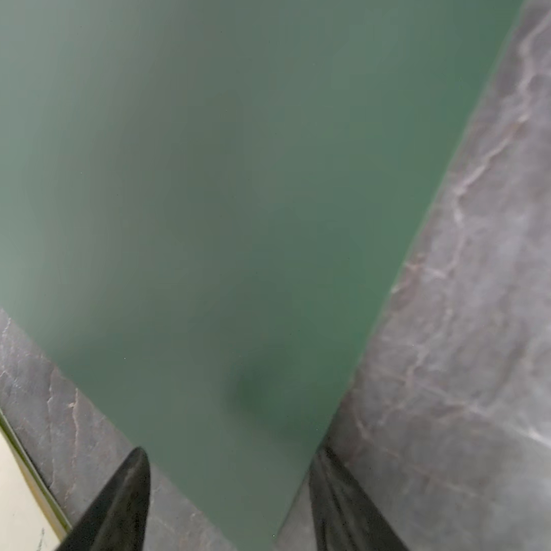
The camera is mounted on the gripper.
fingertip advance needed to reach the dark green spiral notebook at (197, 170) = 47 millimeters
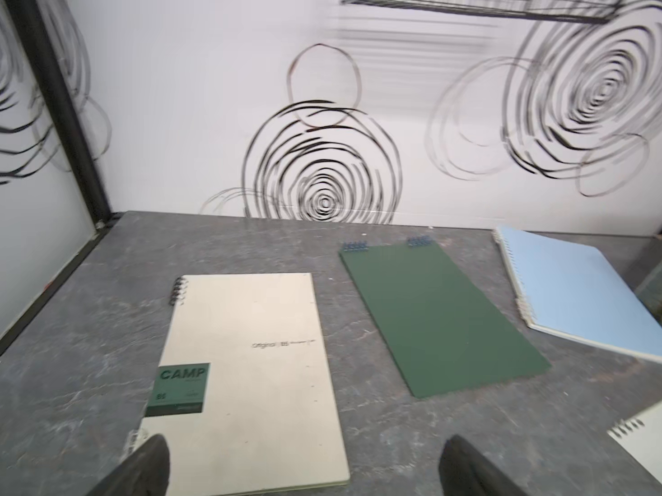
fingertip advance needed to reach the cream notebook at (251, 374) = 184 millimeters
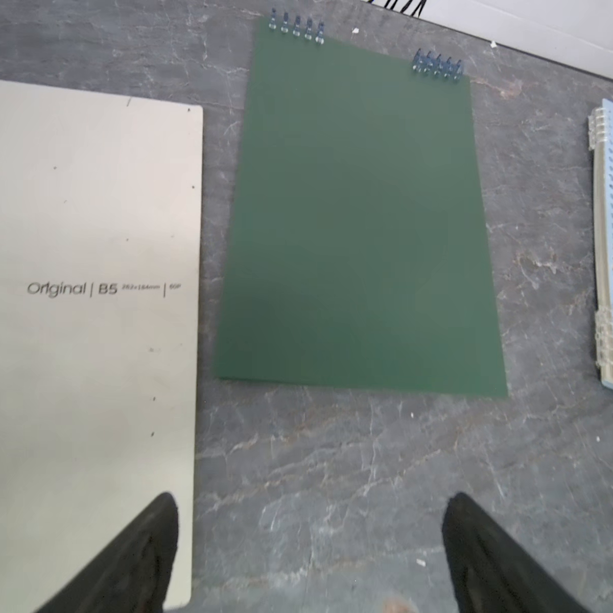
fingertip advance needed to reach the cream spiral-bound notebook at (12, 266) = 107 millimeters
